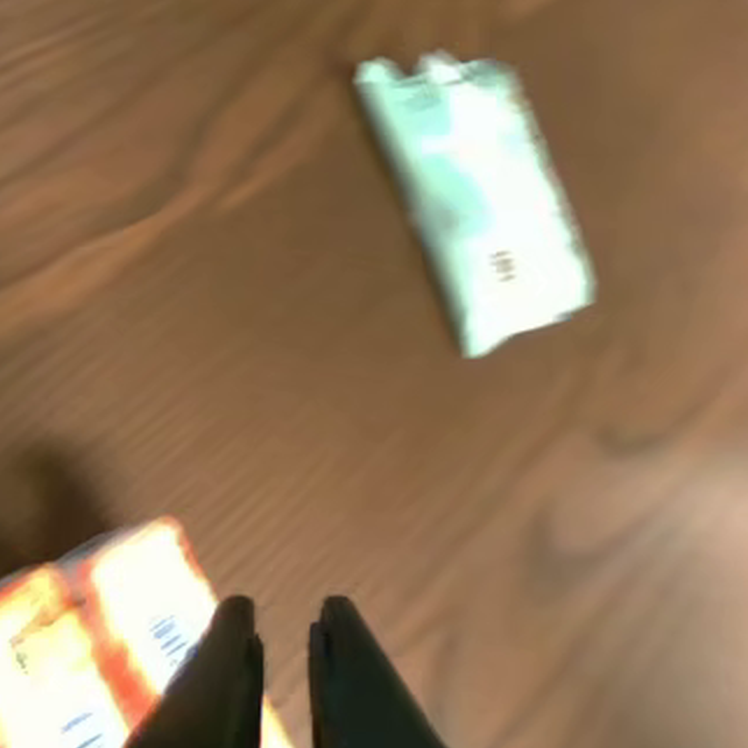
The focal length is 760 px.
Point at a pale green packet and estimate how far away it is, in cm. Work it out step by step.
Location: (450, 115)
Edge pixels: (426, 56), (535, 326)
Size in the image = √((535 − 426)² + (326 − 56)²) = 291 px
Actual size ≈ 13.1 cm
Depth = focal length × actual size ÷ size in the image = 760 × 13.1 ÷ 291 = 34.2 cm
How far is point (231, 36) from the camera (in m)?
0.318
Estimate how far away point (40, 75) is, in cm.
27.3
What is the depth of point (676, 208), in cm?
43.7
